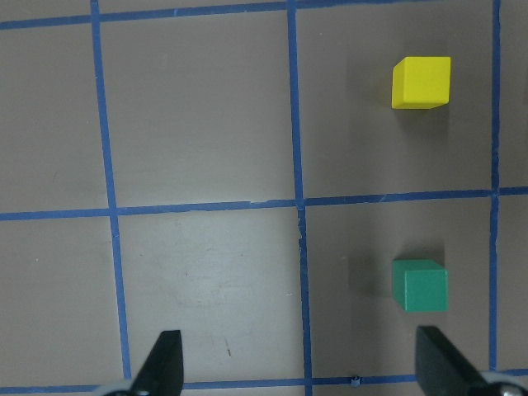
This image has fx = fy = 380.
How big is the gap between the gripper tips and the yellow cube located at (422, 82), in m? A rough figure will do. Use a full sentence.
From the fingertips, the distance to the yellow cube located at (422, 82) comes to 0.35 metres.
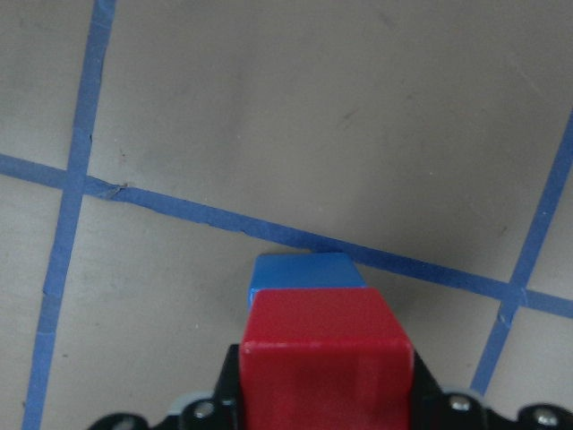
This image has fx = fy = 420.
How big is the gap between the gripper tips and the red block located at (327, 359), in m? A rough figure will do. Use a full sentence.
From the fingertips, the distance to the red block located at (327, 359) comes to 0.04 metres.
